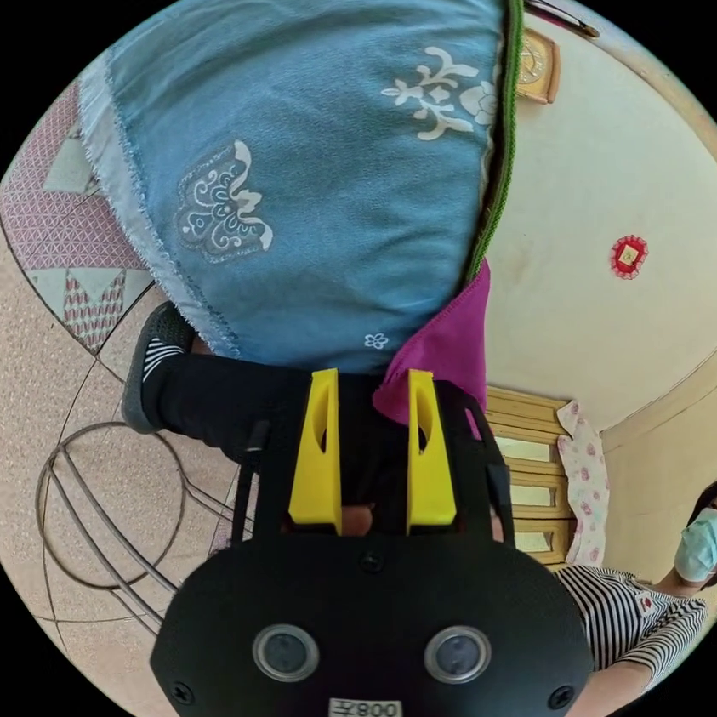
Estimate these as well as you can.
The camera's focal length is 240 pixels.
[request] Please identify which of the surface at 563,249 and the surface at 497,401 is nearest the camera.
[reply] the surface at 563,249
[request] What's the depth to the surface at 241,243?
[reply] about 0.273 m
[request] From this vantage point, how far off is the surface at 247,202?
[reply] about 0.230 m
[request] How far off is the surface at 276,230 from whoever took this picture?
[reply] about 0.255 m
